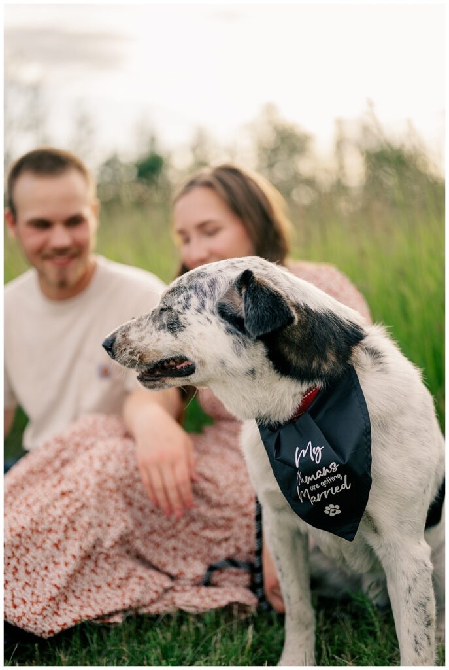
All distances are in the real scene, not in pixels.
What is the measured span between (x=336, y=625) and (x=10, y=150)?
5.13 metres

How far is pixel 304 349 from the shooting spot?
2.07 meters

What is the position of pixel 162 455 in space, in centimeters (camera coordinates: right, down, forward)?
(-29, 56, 277)

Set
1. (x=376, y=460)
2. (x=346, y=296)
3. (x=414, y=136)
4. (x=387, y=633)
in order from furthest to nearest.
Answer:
(x=414, y=136), (x=346, y=296), (x=387, y=633), (x=376, y=460)

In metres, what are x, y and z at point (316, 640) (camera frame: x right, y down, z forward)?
(0.41, 1.35, 2.64)

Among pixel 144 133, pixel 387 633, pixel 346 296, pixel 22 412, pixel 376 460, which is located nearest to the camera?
pixel 376 460

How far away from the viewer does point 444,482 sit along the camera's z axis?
7.91 feet

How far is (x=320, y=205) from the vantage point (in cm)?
527

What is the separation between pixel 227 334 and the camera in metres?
2.13

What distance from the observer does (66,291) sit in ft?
11.8

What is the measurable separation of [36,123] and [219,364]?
488 centimetres

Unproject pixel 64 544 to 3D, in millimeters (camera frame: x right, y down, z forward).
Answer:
(-715, 932, 2656)

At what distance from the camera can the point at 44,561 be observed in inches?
104

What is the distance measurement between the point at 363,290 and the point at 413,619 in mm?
2756

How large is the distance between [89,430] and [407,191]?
112 inches

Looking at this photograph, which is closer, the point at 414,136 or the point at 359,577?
the point at 359,577

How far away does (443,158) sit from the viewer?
158 inches

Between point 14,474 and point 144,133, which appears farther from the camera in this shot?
point 144,133

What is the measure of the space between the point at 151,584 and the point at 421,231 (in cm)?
300

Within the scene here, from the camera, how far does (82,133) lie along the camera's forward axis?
255 inches

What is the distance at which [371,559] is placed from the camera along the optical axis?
2.32m

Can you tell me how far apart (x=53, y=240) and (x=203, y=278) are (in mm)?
1474

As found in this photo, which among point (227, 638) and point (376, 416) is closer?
point (376, 416)
